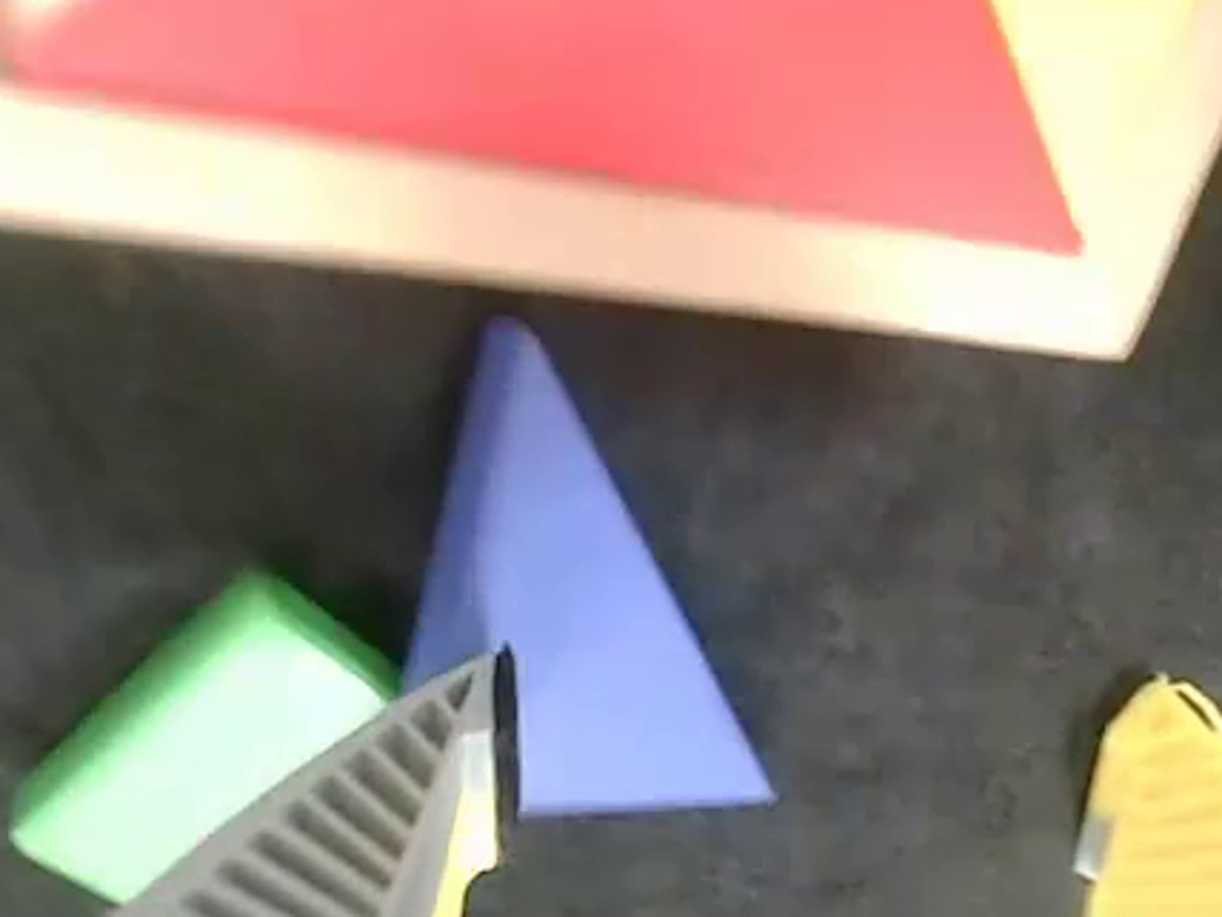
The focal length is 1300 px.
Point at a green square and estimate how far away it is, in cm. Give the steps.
Location: (255, 687)
Edges: (46, 866), (335, 621)
Apparent size = √((335 - 46)² + (866 - 621)²) = 379 px
True size ≈ 3.7 cm
Depth = focal length × true size / apparent size = 1300 × 3.7 / 379 = 12.7 cm
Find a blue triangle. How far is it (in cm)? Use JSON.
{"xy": [541, 564], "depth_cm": 12.7}
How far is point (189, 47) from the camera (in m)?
0.100
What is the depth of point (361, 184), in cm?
10.9
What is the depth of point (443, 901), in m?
0.106
